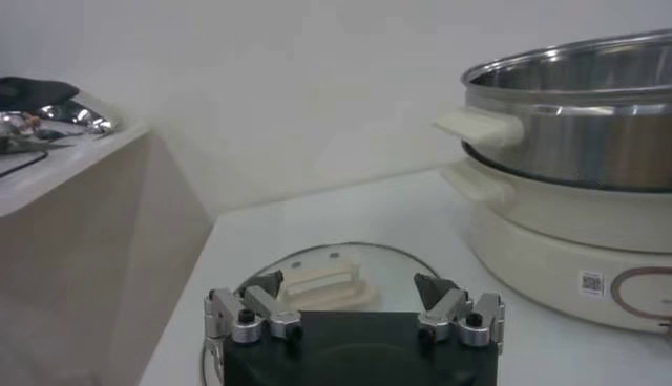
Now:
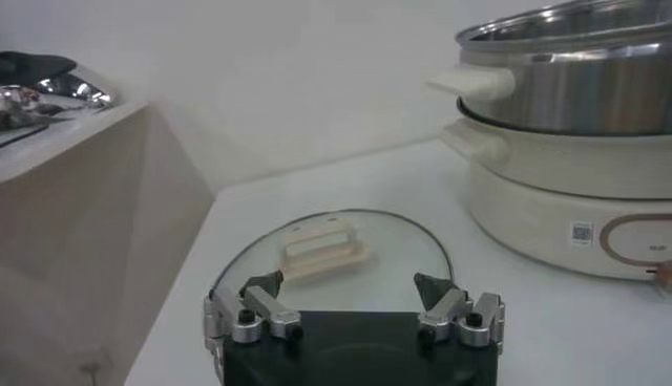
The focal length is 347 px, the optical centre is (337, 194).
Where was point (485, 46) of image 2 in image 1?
[492, 92]
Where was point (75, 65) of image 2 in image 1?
[77, 91]
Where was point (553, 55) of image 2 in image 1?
[560, 107]
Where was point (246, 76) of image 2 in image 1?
[248, 103]
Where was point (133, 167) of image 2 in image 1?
[132, 191]
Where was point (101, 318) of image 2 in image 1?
[92, 343]
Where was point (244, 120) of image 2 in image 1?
[245, 146]
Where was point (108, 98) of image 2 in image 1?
[109, 124]
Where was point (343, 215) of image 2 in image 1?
[345, 248]
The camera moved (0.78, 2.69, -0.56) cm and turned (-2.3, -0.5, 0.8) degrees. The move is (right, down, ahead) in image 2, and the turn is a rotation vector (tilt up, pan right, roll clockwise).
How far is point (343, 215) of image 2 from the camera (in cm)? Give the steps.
Match in image 1: (345, 248)
Lens distortion: small
Corrected for the turn = (345, 248) rotated by (2.3, 0.5, -0.8) degrees = (349, 234)
Disparity in y = 234 - 215 = 19 px
Pixels from centre = 234 - 194 = 40 px
Depth = (focal length * move down - pixels from centre * move ahead) / disparity = (347 * 2.69 - 40 * (-0.56)) / 19 = (933.43 - (-22.4)) / 19 = 955.83 / 19 = 50.3 cm
